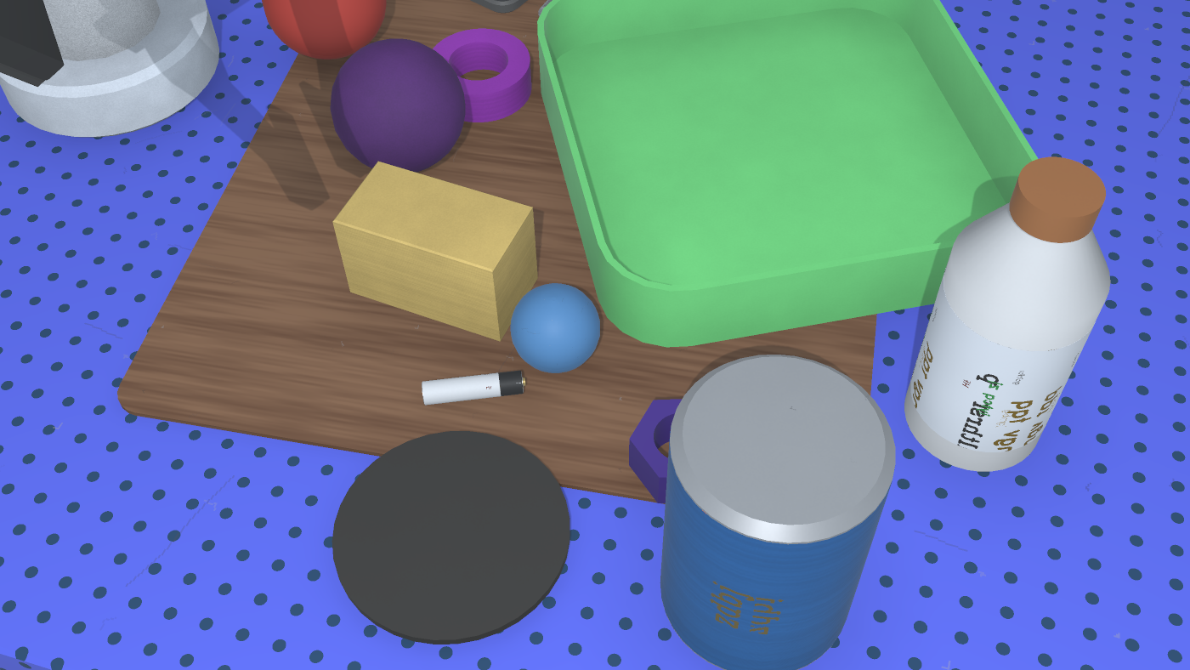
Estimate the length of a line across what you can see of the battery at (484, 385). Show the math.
Actual size ≈ 4.4 cm
Opposite edges: (423, 393), (524, 381)
Size in the image = √((524 − 423)² + (393 − 381)²) = 102 px
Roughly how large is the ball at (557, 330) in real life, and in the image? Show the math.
Actual size ≈ 3.8 cm
Opposite edges: (523, 296), (586, 359)
Size in the image = √((586 − 523)² + (359 − 296)²) = 89 px
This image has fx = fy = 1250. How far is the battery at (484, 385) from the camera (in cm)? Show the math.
Depth = focal length × actual size ÷ size in the image = 1250 × 4.4 ÷ 102 = 53.9 cm
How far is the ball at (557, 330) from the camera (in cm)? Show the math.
Depth = focal length × actual size ÷ size in the image = 1250 × 3.8 ÷ 89 = 53.4 cm
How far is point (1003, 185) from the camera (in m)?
0.622
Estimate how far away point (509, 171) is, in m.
0.644
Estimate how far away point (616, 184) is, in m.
0.633
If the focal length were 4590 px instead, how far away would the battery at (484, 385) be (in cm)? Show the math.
Depth = focal length × actual size ÷ size in the image = 4590 × 4.4 ÷ 102 = 198.0 cm
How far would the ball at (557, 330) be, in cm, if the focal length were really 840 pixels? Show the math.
Depth = focal length × actual size ÷ size in the image = 840 × 3.8 ÷ 89 = 35.9 cm
